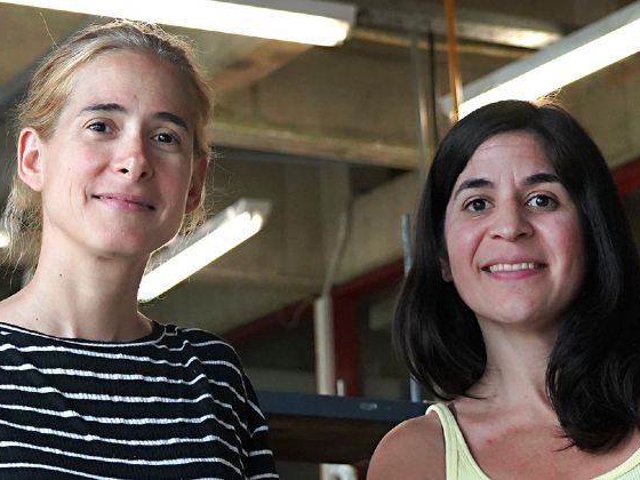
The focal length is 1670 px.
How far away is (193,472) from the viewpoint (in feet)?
5.94

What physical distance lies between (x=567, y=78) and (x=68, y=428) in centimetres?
360

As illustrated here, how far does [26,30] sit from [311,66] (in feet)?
5.35

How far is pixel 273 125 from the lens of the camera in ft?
25.5

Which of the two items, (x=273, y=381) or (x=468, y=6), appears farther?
(x=273, y=381)

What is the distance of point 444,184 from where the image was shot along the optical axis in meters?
2.32

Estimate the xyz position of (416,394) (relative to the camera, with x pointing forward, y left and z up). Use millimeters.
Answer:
(4499, -259, -416)

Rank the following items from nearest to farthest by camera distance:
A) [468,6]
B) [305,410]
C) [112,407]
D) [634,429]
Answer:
1. [112,407]
2. [634,429]
3. [305,410]
4. [468,6]

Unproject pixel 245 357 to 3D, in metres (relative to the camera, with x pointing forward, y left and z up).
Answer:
(10.66, 0.48, -0.75)

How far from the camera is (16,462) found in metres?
1.69

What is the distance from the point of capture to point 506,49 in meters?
7.73

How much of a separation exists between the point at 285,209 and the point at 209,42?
12.0ft

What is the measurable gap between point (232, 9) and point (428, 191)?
7.14 ft

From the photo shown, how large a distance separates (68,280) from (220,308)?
884 cm

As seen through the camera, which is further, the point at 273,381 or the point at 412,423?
the point at 273,381

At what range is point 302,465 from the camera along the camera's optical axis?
967 cm

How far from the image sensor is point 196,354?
195 centimetres

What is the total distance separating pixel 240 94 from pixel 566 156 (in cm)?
543

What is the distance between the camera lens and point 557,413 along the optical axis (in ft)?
7.22

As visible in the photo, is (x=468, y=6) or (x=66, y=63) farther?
(x=468, y=6)

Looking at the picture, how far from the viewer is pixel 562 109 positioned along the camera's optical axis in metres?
2.34

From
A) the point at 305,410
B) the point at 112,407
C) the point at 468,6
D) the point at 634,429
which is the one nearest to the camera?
the point at 112,407

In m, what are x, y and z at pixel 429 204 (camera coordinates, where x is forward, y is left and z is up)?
(2.33, -0.15, 0.05)
